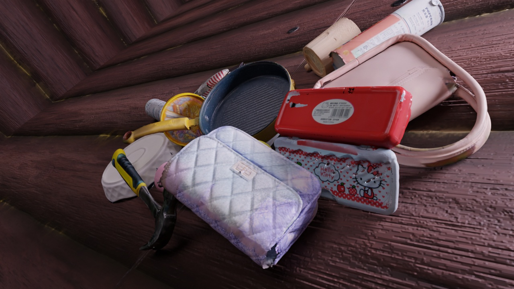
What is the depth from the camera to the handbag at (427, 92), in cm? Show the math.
Edges: (362, 55), (473, 153)
Real span parallel to the image plane: about 21.2 cm
Span in the image = sqrt((473 - 362)^2 + (153 - 55)^2) = 148 px
Focal length: about 370 px
Depth = focal length * real span / span in the image = 370 * 21.2 / 148 = 53.0 cm
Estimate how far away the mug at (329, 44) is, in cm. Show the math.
Edges: (308, 66), (358, 27)
Real span parallel to the image plane: about 13.8 cm
Span in the image = sqrt((358 - 308)^2 + (66 - 27)^2) = 63 px
Depth = focal length * real span / span in the image = 370 * 13.8 / 63 = 81.0 cm
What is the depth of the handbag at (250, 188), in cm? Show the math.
Edges: (189, 143), (302, 233)
Real span parallel to the image plane: about 19.3 cm
Span in the image = sqrt((302 - 189)^2 + (233 - 143)^2) = 144 px
Depth = focal length * real span / span in the image = 370 * 19.3 / 144 = 49.6 cm
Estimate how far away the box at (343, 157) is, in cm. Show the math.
Edges: (274, 124), (407, 124)
Real span parallel to the image plane: about 17.8 cm
Span in the image = 407 - 274 = 133 px
Depth = focal length * real span / span in the image = 370 * 17.8 / 133 = 49.5 cm
